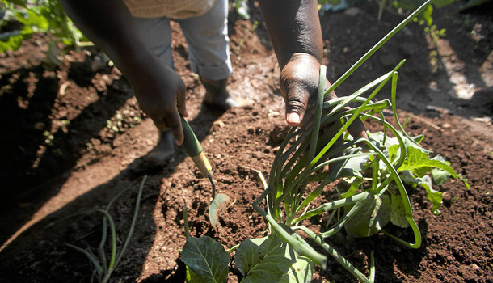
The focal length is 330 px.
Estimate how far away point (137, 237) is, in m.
0.864
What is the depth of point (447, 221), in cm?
78.1
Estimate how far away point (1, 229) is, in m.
1.070
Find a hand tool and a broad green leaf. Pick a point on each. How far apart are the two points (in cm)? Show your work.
Hand tool: at (197, 154), depth ~ 75.6 cm
Broad green leaf: at (423, 162), depth ~ 69.6 cm
Gap across the image ~ 49.1 cm
Depth gap = 75.6 - 69.6 = 6.0 cm
Straight-line distance = sqrt(gap across the image**2 + depth gap**2) = sqrt(49.1**2 + 6.0**2) = 49.5 cm
